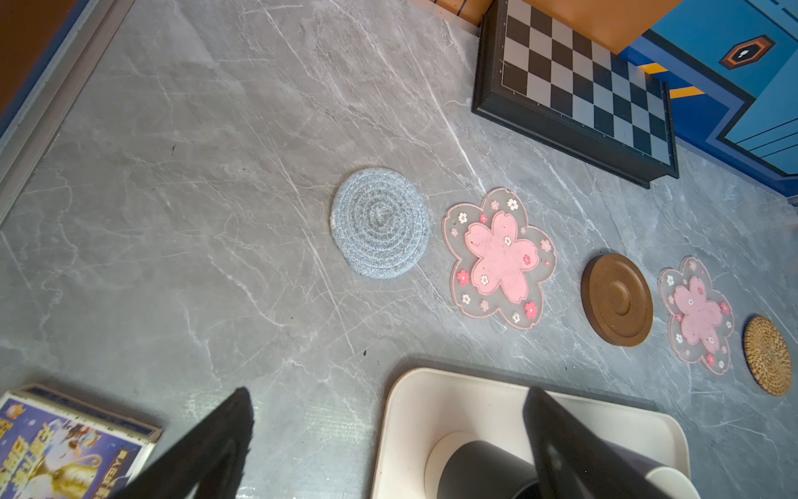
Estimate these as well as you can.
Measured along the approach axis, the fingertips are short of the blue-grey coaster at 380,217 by 205 millimetres.
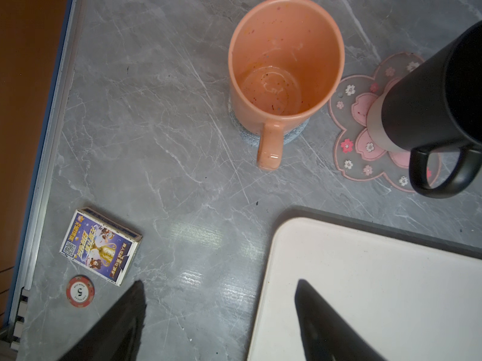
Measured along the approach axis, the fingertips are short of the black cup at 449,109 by 84 millimetres.
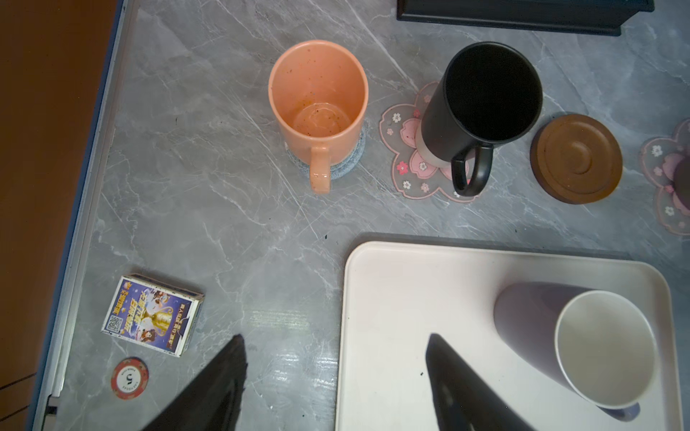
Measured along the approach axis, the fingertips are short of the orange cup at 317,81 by 238 millimetres.
